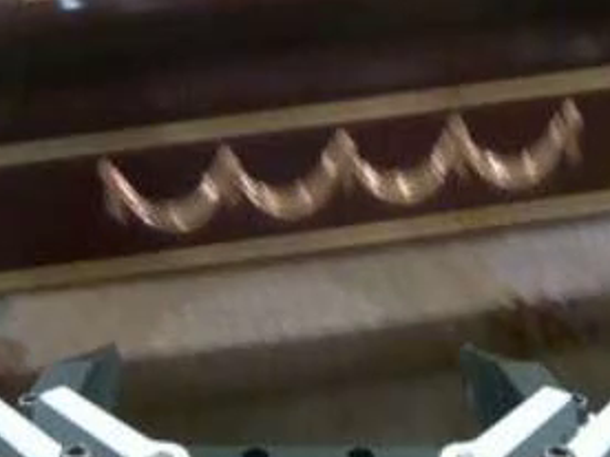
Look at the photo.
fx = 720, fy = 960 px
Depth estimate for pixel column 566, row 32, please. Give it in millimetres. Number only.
681
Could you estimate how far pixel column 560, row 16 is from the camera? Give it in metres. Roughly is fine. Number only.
0.67
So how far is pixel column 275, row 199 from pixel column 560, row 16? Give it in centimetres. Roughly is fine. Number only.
30
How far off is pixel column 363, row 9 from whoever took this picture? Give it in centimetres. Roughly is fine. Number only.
64
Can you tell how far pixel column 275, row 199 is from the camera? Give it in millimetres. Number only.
683
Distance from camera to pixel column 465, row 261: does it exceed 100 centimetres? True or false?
True.
